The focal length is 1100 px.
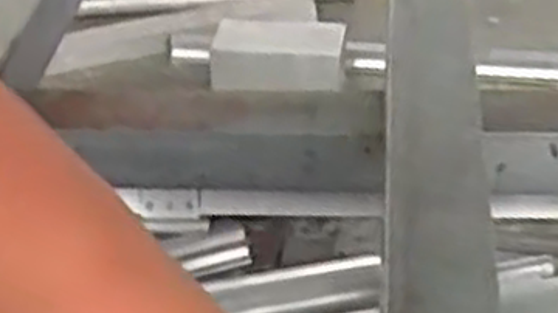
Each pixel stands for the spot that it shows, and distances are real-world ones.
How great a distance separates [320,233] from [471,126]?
54.6 cm

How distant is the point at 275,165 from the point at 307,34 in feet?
2.15

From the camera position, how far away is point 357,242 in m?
1.47

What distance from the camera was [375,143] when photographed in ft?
3.48

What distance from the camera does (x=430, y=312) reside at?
0.78m

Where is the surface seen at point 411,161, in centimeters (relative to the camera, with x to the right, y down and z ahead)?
(10.5, 0.5, 89.7)

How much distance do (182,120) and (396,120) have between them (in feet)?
0.84

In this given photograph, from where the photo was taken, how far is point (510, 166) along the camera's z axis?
111.7cm

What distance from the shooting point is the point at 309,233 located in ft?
4.87

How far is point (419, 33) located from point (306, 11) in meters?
0.84

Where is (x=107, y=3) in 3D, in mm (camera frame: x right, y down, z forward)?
(-304, -271, 1951)

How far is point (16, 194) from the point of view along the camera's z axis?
1.046ft

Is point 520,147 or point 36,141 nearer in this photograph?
point 36,141

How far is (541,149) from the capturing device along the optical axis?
1.10 metres

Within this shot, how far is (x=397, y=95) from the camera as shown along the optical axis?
98.3cm

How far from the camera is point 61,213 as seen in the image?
33.4 cm

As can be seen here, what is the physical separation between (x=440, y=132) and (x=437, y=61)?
97mm

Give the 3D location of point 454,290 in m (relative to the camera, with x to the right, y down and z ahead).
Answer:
(0.122, 0.094, 0.783)

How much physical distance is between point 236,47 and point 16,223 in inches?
55.61
